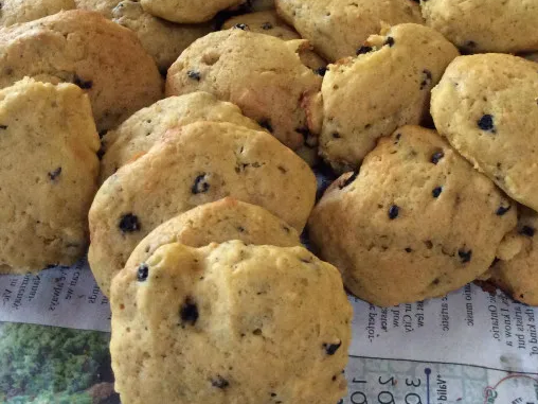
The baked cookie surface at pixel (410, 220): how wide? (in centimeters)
6.8 cm wide.
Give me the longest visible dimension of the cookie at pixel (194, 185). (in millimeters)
Estimated 72 mm.
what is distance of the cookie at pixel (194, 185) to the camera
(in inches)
About 13.0 in.
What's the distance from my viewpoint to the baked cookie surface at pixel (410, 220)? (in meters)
Somewhere near 0.341 m.
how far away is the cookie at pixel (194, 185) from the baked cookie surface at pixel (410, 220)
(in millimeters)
Straight line: 74 mm.
